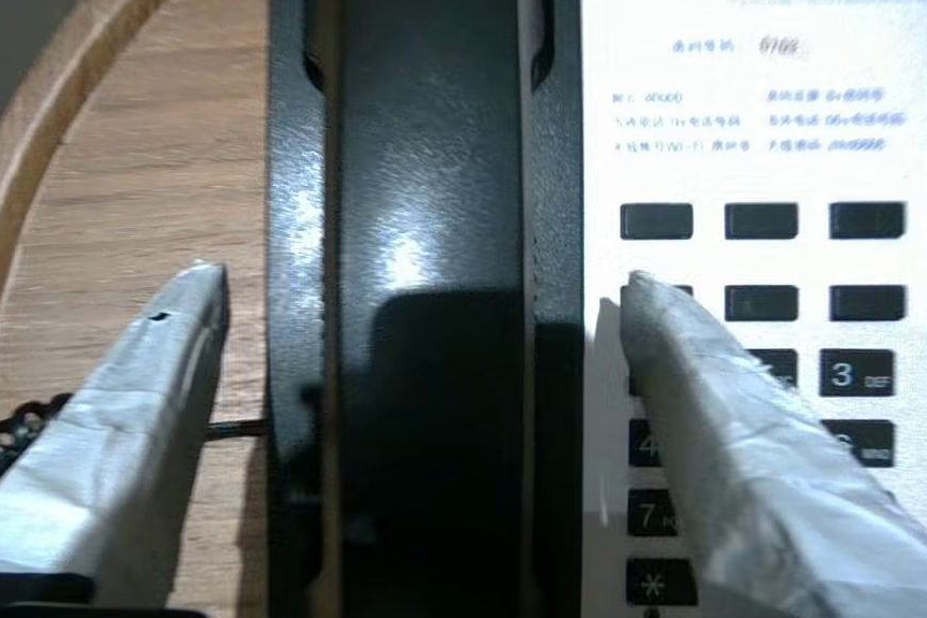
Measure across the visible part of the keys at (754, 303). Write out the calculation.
Actual span ≈ 1.5 cm
Edge pixels: (725, 303), (797, 303)
Span in pixels = 797 − 725 = 72 px
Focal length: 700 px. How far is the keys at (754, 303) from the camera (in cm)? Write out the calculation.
Distance = focal length × actual span ÷ span in pixels = 700 × 1.5 ÷ 72 = 14.6 cm
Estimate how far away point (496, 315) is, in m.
0.11
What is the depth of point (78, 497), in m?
0.06
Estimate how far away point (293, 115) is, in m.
0.15
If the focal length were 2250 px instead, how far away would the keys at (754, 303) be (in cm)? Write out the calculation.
Distance = focal length × actual span ÷ span in pixels = 2250 × 1.5 ÷ 72 = 46.9 cm
